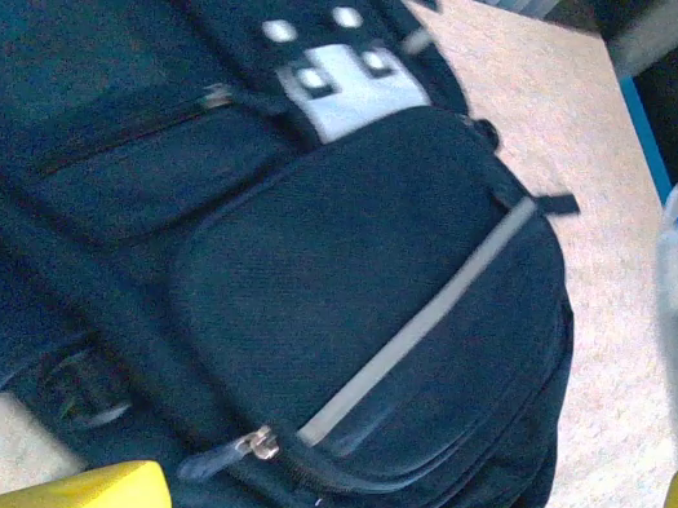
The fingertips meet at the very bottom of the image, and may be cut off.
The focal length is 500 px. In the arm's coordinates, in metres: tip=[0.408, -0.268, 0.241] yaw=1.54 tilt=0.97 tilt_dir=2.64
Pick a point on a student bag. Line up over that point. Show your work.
Student bag: at (344, 310)
Going straight down, the gripper lands at: (218, 492)
Offset right in the image ≈ 0.043 m
Offset up in the image ≈ 0.085 m
Image right, in the arm's axes = (cos(yaw), sin(yaw)) = (cos(1.54), sin(1.54)) = (0.031, 1.000)
Image up, in the arm's axes = (-sin(yaw), cos(yaw)) = (-1.000, 0.031)
Move = offset right · image right + offset up · image up = 0.043 · (0.031, 1.000) + 0.085 · (-1.000, 0.031) = (-0.084, 0.046) m
New position = tip + move = (0.408, -0.268) + (-0.084, 0.046) = (0.324, -0.222) m
Length of the move = √((-0.084)² + 0.046²) = 0.096 m
Lined up before moving (within 0.02 m)? 0.096 ≥ 0.02, so no
